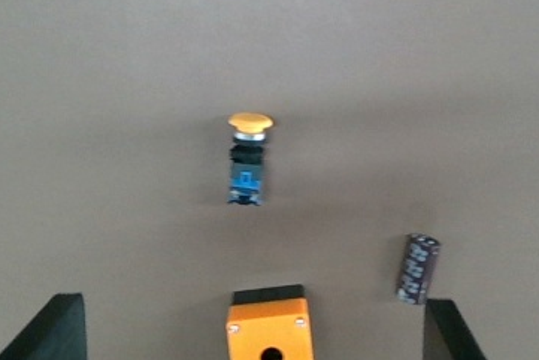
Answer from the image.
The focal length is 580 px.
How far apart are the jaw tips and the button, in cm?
36.7
